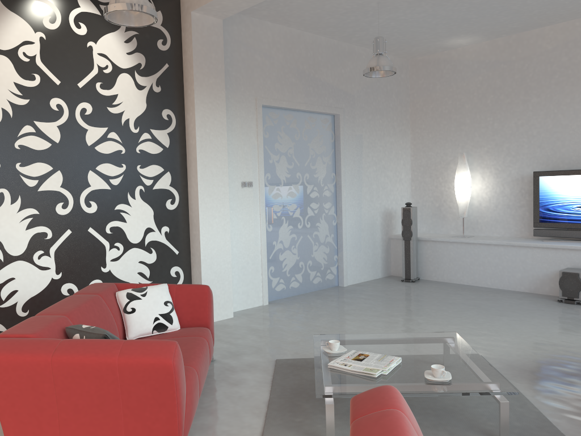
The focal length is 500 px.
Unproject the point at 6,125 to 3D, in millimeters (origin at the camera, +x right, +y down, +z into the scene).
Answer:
(-2408, -782, 4266)

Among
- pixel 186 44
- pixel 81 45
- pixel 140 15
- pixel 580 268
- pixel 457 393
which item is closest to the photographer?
pixel 457 393

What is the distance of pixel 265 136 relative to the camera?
6.34m

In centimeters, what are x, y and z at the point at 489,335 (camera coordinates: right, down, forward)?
(186, 110, 471)

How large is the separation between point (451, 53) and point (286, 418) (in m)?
6.49

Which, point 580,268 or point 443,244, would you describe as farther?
point 443,244

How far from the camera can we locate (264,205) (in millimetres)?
6205

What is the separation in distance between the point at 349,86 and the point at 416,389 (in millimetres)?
5321

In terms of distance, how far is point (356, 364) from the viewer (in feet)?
10.2

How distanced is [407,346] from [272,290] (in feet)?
10.2

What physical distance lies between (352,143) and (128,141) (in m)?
3.47

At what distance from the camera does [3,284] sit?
4.27m

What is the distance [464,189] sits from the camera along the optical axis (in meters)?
7.34

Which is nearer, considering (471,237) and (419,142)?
(471,237)

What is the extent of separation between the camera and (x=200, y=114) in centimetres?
534

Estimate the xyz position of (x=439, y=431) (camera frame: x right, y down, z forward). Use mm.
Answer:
(854, 1225, 2886)

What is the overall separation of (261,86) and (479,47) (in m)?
3.50

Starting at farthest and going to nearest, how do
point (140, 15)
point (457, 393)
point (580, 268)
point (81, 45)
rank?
point (580, 268) → point (81, 45) → point (140, 15) → point (457, 393)

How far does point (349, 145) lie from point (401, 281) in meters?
2.17

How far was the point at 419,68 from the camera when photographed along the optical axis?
8183mm

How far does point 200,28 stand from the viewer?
17.5 ft

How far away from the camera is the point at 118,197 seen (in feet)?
16.3
